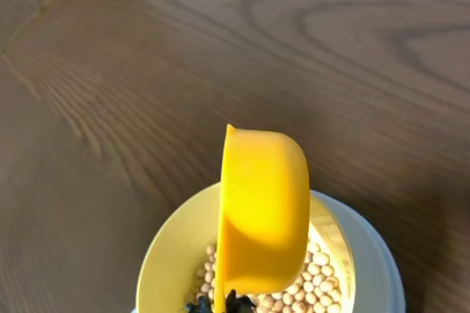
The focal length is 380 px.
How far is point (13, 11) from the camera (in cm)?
74.3
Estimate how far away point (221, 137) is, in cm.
35.9
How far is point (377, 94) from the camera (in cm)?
29.9
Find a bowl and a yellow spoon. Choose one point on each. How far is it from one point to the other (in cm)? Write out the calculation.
Bowl: pixel (177, 255), depth ≈ 23.5 cm
Yellow spoon: pixel (264, 194), depth ≈ 10.8 cm
Offset in the image plane ≈ 5.1 cm
Depth offset = 23.5 - 10.8 = 12.7 cm
Straight-line distance = √(offset in the image plane² + depth offset²) = √(5.1² + 12.7²) = 13.7 cm
